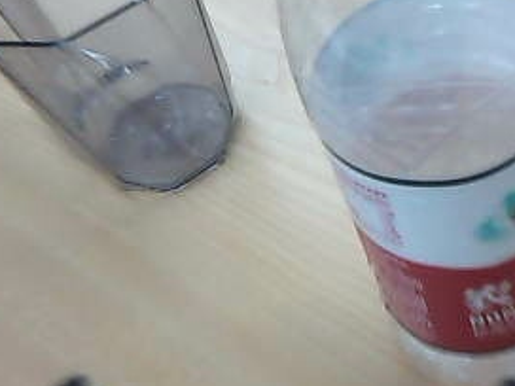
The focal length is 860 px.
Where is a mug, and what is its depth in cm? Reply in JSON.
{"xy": [103, 42], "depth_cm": 29.1}
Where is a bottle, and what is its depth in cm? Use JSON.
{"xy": [423, 63], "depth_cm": 17.0}
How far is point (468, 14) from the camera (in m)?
0.168
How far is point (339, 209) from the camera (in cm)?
34.3
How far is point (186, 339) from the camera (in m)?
0.318
